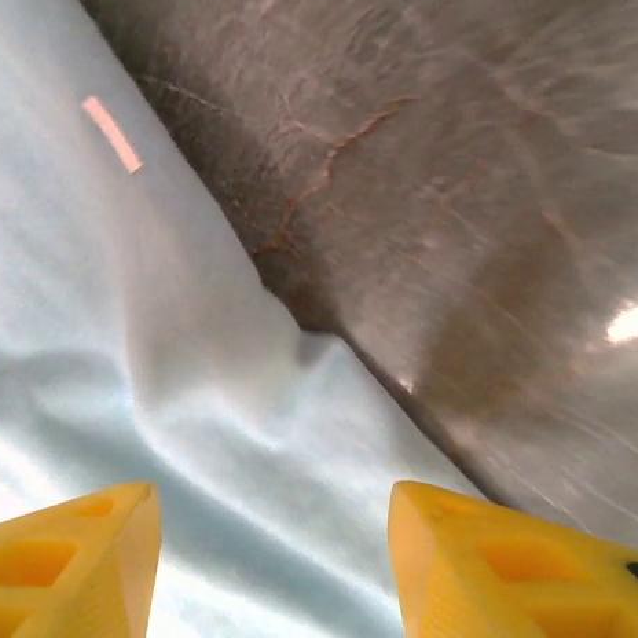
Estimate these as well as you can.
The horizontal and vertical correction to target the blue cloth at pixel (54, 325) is 48 millimetres to the left and 17 millimetres up.
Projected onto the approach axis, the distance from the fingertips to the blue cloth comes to 34 millimetres.
